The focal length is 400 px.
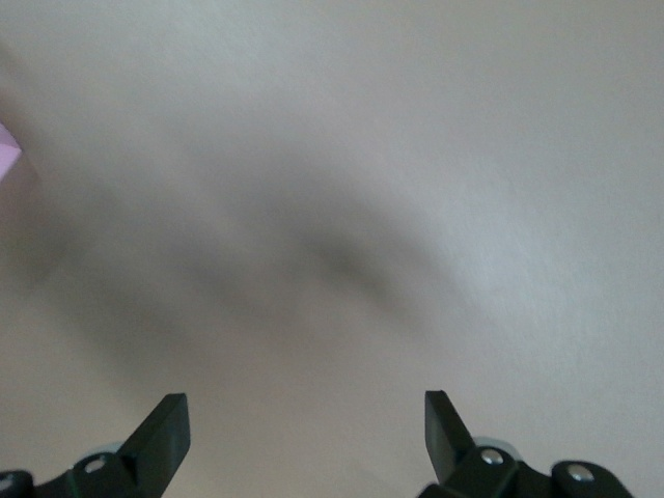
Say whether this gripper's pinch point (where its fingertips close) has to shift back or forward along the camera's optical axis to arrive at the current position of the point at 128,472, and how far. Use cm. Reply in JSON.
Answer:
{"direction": "back", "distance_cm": 6.3}

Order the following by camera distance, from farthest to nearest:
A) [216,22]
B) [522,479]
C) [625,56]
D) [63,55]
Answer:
[63,55], [216,22], [625,56], [522,479]

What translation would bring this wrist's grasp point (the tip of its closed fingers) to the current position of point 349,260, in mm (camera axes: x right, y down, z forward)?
(22, -52, 141)

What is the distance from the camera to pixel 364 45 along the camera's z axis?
297mm

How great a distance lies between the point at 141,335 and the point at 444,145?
0.293 m

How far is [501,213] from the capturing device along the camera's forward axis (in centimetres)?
28.0

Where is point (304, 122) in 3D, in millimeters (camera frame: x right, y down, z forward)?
(-23, -98, 308)

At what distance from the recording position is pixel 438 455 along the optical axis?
0.426 ft

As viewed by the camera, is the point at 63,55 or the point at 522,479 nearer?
the point at 522,479

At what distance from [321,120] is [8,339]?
1.171 feet

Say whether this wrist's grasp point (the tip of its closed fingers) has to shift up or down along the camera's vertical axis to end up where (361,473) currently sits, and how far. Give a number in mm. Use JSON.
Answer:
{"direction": "down", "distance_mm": 113}

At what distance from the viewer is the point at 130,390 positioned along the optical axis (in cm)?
35.0

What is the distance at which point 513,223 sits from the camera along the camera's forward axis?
279 mm

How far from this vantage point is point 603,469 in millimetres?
95

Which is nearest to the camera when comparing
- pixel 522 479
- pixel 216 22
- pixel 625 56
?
pixel 522 479

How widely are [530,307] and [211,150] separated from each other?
10.64 inches

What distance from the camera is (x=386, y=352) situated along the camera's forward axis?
0.301m

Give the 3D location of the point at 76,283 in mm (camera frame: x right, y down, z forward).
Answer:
(-232, 30, 358)

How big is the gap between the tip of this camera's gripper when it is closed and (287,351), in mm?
158

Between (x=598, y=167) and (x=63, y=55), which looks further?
(x=63, y=55)

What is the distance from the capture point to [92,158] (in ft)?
1.147

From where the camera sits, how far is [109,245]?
13.75 inches

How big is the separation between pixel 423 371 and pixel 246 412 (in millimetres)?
148

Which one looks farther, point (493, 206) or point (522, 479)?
point (493, 206)

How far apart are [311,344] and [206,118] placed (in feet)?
0.659

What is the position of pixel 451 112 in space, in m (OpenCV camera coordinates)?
(0.084, -0.099, 0.285)

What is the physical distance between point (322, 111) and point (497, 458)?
0.863 feet
